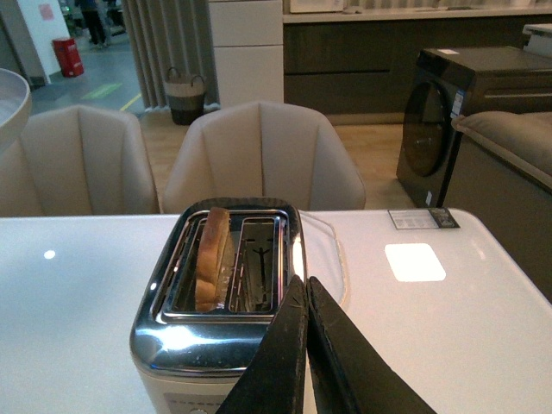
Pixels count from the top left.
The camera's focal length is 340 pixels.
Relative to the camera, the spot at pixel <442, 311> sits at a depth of 535 mm.
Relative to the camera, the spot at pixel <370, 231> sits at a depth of 710 mm.
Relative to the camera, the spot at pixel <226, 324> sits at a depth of 283 mm.
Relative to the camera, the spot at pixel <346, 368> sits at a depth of 65 mm.
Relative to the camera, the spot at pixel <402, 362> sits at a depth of 465 mm.
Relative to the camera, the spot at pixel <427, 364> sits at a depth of 462 mm.
